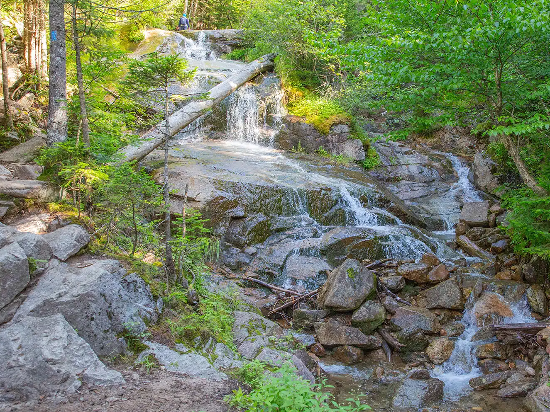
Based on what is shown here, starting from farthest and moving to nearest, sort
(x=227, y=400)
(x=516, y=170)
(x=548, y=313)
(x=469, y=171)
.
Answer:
1. (x=469, y=171)
2. (x=516, y=170)
3. (x=548, y=313)
4. (x=227, y=400)

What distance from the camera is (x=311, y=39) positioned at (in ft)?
25.8

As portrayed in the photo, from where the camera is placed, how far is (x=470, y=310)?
21.9ft

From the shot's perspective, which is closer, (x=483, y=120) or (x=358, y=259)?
(x=358, y=259)

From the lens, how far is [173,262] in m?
5.04

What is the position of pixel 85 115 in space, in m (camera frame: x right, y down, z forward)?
(-2.91, -1.39, 5.40)

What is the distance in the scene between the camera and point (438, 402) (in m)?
4.87

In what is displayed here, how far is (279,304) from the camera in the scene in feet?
23.8

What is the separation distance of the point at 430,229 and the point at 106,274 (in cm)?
1050

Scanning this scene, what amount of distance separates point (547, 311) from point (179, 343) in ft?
21.9

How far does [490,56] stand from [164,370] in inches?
279

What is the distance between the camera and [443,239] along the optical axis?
417 inches

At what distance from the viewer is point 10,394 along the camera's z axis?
2.94 m

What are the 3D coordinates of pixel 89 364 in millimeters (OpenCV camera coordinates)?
(-1774, 1529, 3376)

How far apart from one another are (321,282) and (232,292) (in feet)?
7.83

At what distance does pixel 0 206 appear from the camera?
16.0ft

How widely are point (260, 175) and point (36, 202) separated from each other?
621cm

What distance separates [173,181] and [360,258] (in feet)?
17.1

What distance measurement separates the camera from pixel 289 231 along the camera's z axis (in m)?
9.37

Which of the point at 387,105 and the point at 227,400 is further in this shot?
the point at 387,105

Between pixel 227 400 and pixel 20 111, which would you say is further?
pixel 20 111

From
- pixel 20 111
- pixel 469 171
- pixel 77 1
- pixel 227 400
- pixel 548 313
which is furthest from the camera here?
pixel 469 171

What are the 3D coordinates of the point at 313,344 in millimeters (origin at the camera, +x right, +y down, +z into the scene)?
(701, 2503, 6176)
